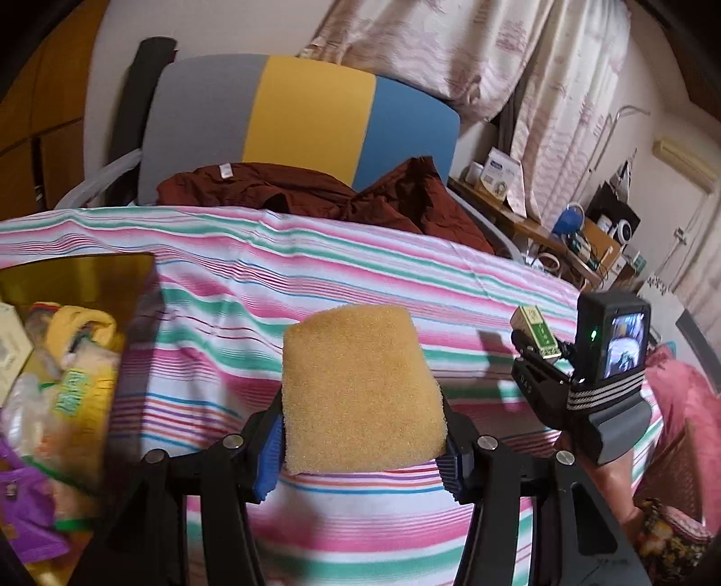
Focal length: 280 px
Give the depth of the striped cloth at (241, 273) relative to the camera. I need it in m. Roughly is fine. 0.26 metres
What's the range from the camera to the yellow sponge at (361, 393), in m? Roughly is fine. 0.09 metres
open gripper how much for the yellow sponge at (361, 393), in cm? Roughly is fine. 5 centimetres
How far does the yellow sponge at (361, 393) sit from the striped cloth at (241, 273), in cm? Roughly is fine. 21 centimetres
